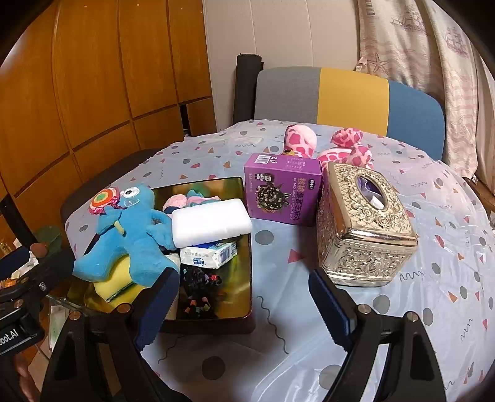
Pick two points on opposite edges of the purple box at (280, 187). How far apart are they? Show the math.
Physical span ≈ 11.5 cm
Edges: (276, 221), (285, 154)
Apparent span = √((285 - 276)² + (221 - 154)²) = 68 px
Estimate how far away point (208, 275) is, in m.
0.219
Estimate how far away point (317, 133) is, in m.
0.638
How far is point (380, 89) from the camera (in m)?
0.587
